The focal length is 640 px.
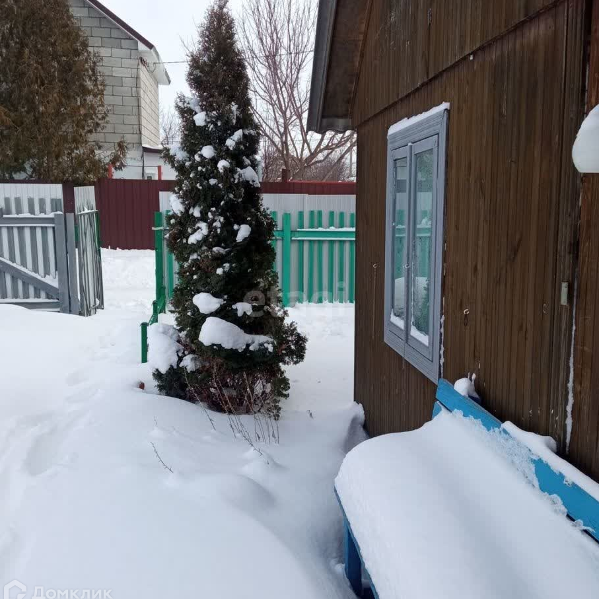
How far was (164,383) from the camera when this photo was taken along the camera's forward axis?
222 inches

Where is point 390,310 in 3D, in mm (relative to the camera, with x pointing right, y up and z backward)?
(672, -83, -4727)

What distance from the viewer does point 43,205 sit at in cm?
979

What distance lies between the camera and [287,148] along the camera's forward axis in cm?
2074

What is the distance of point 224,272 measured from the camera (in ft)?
17.4

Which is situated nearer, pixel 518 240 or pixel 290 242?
pixel 518 240

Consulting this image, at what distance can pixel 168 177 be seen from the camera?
97.1ft

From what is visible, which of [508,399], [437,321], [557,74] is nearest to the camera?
[557,74]

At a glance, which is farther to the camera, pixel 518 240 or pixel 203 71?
pixel 203 71

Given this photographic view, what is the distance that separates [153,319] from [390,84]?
3652mm

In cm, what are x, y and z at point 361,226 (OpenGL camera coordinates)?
(55, 65, -565)

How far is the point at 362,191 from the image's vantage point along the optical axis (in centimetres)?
563

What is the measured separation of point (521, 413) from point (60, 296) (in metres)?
8.51

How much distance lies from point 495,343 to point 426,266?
3.59 feet

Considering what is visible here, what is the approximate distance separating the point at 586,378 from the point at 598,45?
1.09m

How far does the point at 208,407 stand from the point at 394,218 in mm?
2381

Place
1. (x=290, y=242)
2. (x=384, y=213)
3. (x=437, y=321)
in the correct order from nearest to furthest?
1. (x=437, y=321)
2. (x=384, y=213)
3. (x=290, y=242)

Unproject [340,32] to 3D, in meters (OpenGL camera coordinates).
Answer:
(0.34, 2.24, -5.40)

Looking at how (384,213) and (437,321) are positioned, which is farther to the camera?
(384,213)

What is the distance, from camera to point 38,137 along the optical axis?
49.2 feet

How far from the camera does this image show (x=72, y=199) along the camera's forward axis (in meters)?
9.79

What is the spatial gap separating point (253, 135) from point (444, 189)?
8.07ft

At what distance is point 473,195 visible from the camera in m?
3.12
